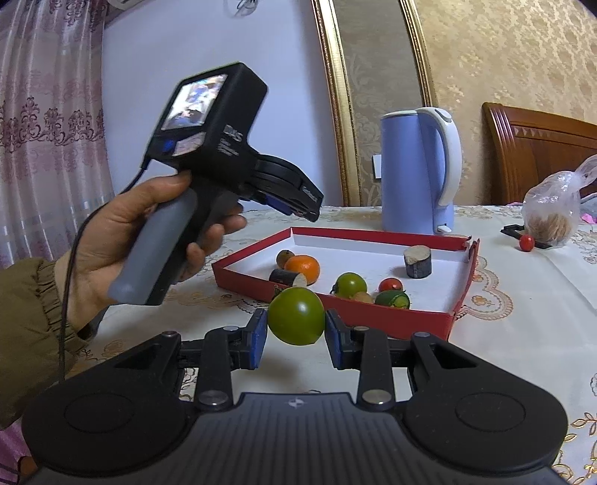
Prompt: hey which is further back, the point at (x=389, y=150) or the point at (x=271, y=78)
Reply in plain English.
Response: The point at (x=271, y=78), I'd say.

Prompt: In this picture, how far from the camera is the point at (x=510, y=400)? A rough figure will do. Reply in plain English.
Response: That's 4 cm.

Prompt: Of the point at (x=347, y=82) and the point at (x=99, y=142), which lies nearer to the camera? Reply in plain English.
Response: The point at (x=347, y=82), by the look of it.

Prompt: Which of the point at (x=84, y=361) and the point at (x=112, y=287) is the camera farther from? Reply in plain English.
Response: The point at (x=84, y=361) is further away.

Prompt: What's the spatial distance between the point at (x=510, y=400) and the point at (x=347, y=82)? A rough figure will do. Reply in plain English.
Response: The distance is about 109 cm.

